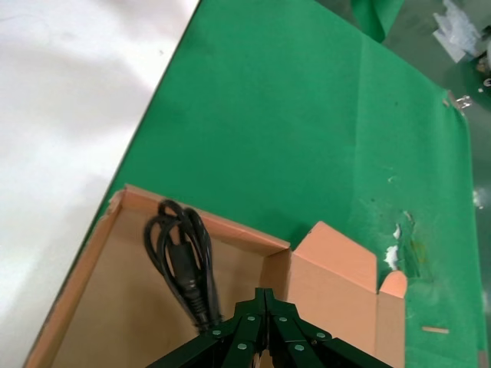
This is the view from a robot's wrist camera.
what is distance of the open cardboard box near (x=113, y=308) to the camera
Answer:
275 millimeters.
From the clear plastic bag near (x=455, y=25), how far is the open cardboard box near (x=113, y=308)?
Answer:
3293 millimeters.
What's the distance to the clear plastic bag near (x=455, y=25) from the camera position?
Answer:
2527 millimeters.
